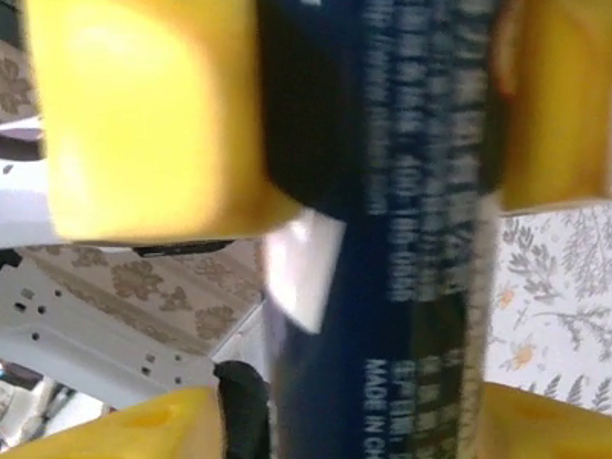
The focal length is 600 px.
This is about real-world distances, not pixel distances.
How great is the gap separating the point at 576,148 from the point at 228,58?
0.031 meters

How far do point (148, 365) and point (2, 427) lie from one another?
3.461 ft

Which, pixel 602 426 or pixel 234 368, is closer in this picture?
pixel 602 426

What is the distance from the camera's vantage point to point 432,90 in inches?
1.83

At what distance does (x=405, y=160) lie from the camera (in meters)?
0.049

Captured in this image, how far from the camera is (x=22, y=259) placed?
43.2cm

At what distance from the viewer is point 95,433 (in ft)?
0.255

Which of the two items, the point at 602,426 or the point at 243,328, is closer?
the point at 602,426

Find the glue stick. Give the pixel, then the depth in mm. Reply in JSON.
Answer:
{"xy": [383, 202], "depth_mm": 50}

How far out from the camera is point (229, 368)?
0.541 metres

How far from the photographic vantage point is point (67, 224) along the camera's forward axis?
0.208ft

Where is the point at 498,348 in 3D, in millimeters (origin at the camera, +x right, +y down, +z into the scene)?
(154, 95, 478)

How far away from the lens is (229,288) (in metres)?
0.869

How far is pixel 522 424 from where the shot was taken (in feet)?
0.247

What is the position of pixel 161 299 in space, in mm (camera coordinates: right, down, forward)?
(-203, 98, 858)

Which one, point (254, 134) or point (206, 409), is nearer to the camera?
point (254, 134)

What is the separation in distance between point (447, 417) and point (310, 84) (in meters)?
0.036

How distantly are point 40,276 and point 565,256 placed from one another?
0.399 metres
